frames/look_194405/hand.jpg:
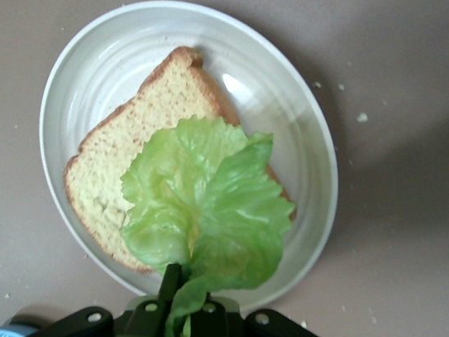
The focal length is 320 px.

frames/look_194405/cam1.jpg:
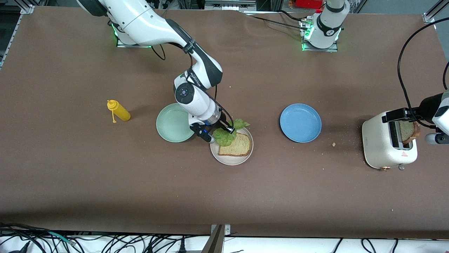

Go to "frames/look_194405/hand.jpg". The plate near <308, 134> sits 17.0 cm from the camera.
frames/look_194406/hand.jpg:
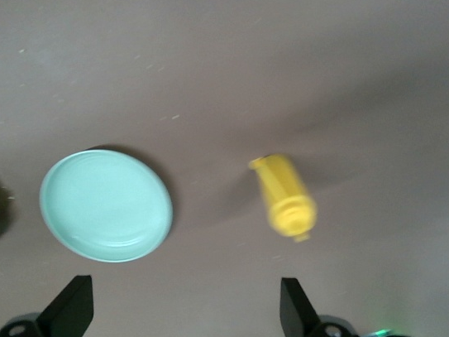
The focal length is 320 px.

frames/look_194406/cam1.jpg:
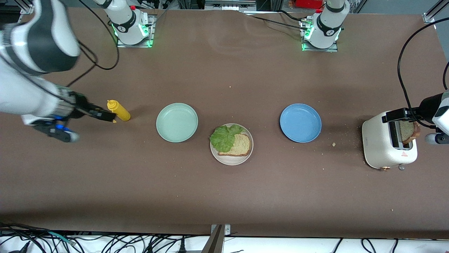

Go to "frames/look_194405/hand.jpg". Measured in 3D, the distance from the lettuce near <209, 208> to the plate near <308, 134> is 6.6 cm.
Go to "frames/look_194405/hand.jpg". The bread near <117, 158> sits 20.6 cm from the camera.
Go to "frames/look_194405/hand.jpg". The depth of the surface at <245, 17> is 17.6 cm.
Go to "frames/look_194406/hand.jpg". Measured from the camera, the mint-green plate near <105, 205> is 50.6 cm away.
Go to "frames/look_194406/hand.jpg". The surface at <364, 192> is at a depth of 51.1 cm.
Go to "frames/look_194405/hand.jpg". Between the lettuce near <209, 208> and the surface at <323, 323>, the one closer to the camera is the lettuce near <209, 208>.
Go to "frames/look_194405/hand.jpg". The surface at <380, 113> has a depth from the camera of 17.0 cm.
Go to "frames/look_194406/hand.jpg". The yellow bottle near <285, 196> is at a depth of 36.8 cm.
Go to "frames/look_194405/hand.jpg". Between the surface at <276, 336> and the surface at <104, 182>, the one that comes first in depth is the surface at <276, 336>.
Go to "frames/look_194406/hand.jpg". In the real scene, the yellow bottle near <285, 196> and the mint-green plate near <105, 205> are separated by 29.5 cm, point to point.
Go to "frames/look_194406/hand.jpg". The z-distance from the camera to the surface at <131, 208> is 51.0 cm.
